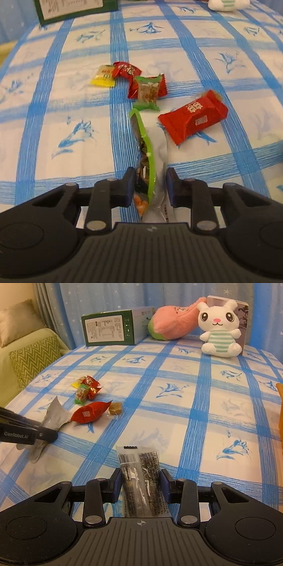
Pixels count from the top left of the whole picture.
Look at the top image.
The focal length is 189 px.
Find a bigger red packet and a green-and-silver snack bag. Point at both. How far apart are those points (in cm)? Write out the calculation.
Bigger red packet: pixel (192, 117), depth ≈ 18.1 cm
Green-and-silver snack bag: pixel (148, 158), depth ≈ 14.2 cm
Gap in the image plane ≈ 5.4 cm
Depth gap = 18.1 - 14.2 = 3.9 cm
Straight-line distance = sqrt(gap in the image plane^2 + depth gap^2) = sqrt(5.4^2 + 3.9^2) = 6.7 cm
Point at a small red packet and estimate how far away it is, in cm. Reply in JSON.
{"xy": [126, 69], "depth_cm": 23.0}
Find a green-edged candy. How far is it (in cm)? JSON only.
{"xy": [148, 92], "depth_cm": 20.1}
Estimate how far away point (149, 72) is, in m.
0.253
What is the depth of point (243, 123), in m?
0.207
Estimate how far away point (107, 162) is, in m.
0.179
